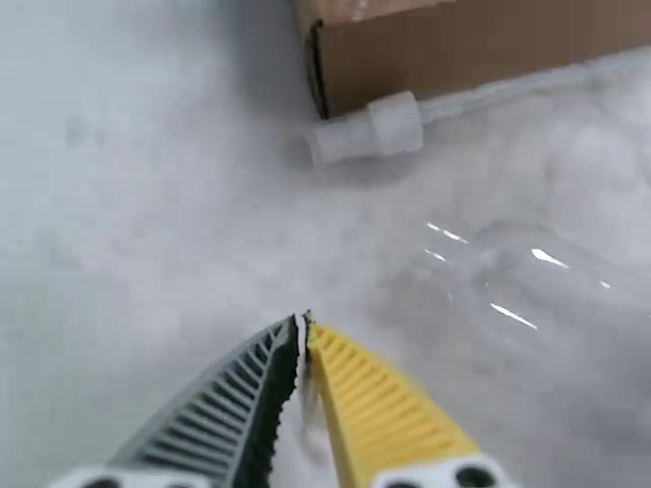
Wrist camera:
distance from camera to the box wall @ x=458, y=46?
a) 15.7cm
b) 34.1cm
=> a
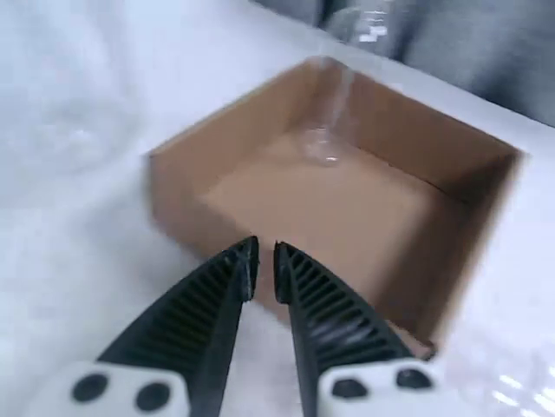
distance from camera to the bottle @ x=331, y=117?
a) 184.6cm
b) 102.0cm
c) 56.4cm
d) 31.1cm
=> d
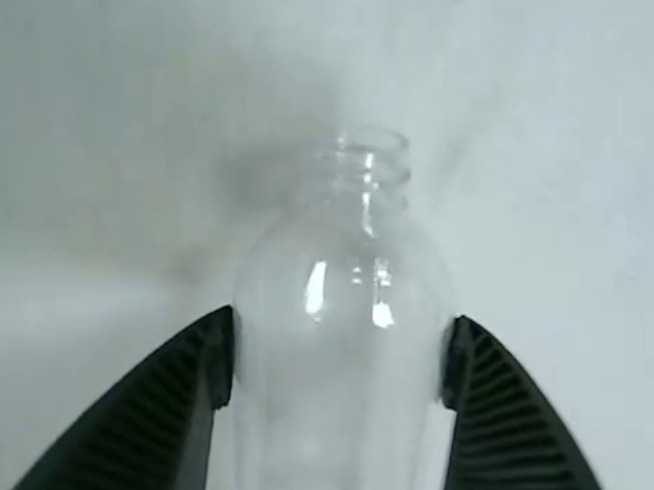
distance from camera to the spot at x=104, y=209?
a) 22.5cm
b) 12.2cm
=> b
